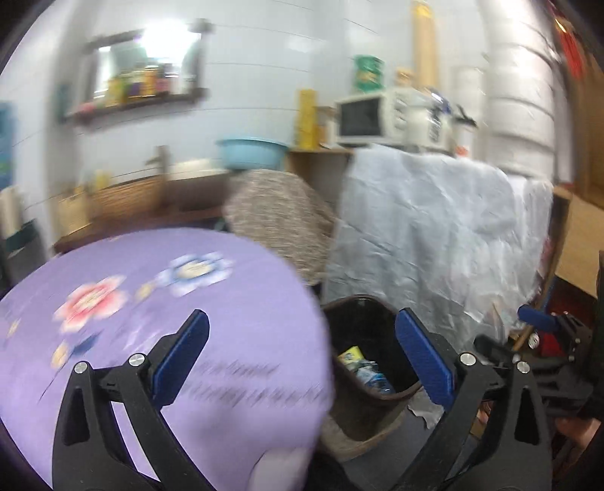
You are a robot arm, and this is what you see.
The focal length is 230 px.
From the camera's point of view, which is nearer: pixel 309,75 or pixel 408,317?
pixel 408,317
I want to know how far the purple flowered cloth at 151,302 is from the camera. Use millimetres.
280
Tell me the distance from the viewpoint to pixel 136,121. Use millimetres.
861
How much larger is the depth of pixel 136,110 than that of pixel 437,198? Use millimetres.
262
Say how far pixel 309,75 is from the purple flowered cloth at 151,302. Use millimetres.
1573
Depth to pixel 409,380, please. Use millimetres.
468
